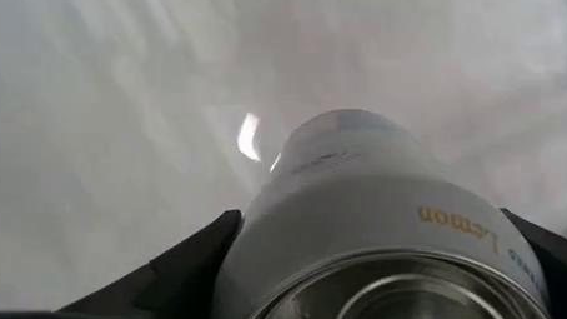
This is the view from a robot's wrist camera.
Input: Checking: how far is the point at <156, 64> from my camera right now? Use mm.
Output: 295 millimetres.
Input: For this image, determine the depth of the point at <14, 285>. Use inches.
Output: 13.1 inches.
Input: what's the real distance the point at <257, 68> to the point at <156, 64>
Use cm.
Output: 7.0 centimetres.
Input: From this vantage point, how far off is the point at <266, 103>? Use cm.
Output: 30.7 centimetres.
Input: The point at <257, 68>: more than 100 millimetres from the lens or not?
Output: Yes.
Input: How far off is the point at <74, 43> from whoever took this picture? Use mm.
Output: 288 millimetres.
